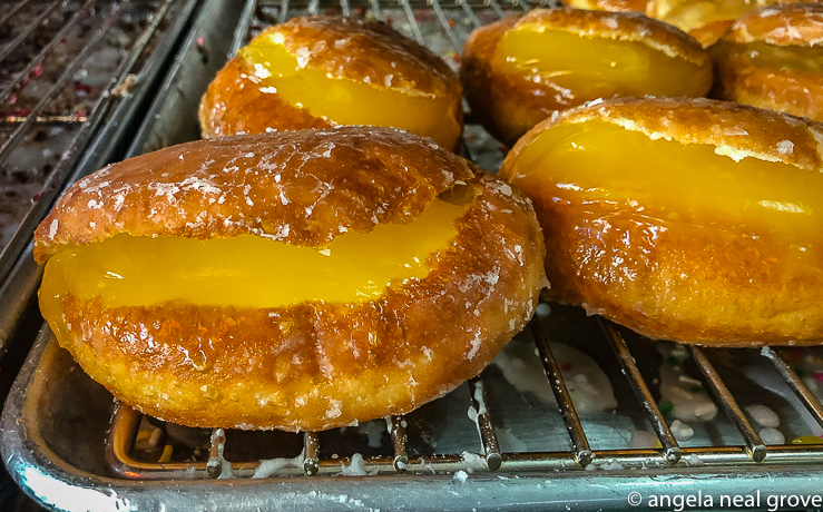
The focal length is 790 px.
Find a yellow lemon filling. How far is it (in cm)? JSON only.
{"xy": [247, 266], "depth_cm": 16.8}
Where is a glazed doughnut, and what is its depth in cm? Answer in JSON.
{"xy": [288, 278], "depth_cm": 16.8}
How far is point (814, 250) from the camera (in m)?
0.182
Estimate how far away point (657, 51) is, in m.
0.238
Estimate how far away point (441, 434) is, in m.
0.186
